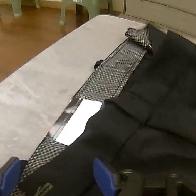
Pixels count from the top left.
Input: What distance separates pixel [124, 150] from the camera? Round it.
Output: Around 17 centimeters.
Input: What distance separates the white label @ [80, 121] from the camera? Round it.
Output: Around 20 centimeters.
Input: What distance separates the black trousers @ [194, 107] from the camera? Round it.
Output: Around 22 centimeters.
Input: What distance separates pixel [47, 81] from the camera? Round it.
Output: Around 26 centimeters.
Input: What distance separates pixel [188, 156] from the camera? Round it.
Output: Around 17 centimeters.
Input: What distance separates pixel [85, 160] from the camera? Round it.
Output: Around 16 centimeters.
